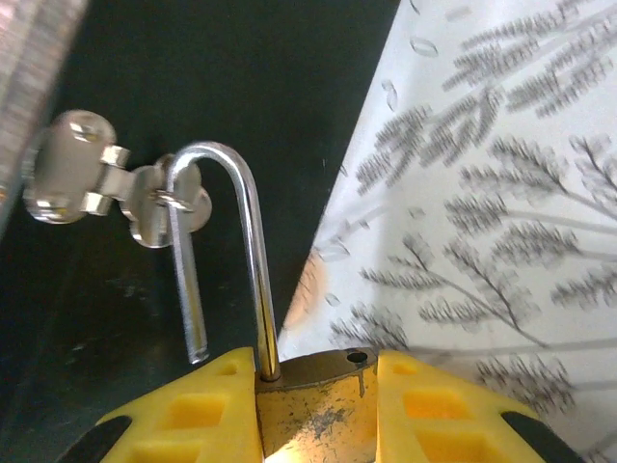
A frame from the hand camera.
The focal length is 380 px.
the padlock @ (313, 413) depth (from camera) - 0.076 metres
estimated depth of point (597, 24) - 0.093 metres
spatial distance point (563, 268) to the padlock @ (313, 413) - 0.063 metres
